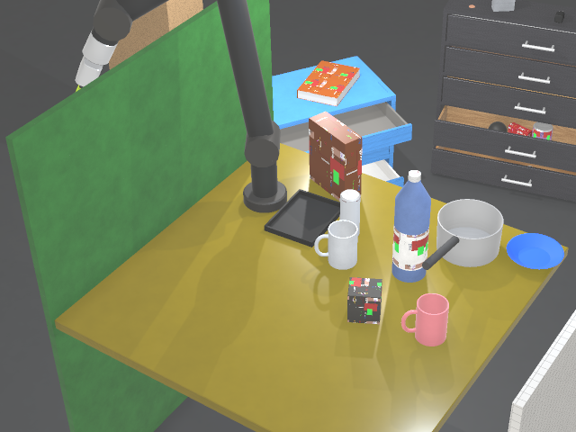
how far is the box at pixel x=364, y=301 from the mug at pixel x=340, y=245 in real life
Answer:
Approx. 0.21 meters.
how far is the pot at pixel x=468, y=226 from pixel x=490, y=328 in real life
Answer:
Approx. 0.39 meters.
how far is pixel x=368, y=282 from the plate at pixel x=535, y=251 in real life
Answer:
Approx. 0.50 meters.
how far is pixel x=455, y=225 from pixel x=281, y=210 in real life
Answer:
Approx. 0.48 meters.
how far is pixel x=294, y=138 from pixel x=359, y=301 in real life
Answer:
Approx. 1.37 meters.
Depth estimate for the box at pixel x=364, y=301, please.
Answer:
Approx. 2.60 meters.
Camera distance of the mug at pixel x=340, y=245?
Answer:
Approx. 2.76 meters.
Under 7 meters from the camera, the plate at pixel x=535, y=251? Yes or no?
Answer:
Yes.
